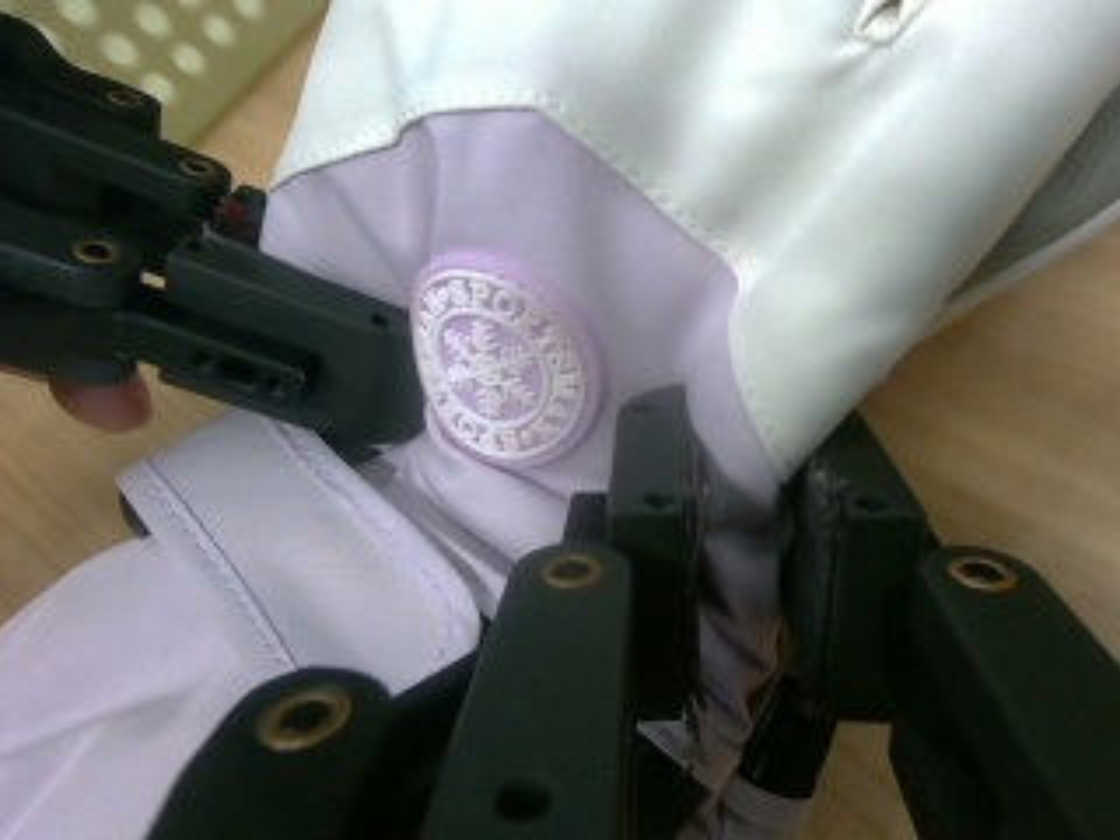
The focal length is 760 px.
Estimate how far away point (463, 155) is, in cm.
8.9
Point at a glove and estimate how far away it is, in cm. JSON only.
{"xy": [687, 194], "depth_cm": 8.7}
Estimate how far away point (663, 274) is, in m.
0.092
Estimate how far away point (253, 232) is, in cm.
13.4
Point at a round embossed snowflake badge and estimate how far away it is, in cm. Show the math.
Position in the image: (505, 362)
Edges: (418, 360), (589, 360)
Span in pixels = 589 - 418 = 171 px
Actual span: about 2.3 cm
Distance from the camera = focal length * actual span / span in pixels = 760 * 2.3 / 171 = 10.2 cm
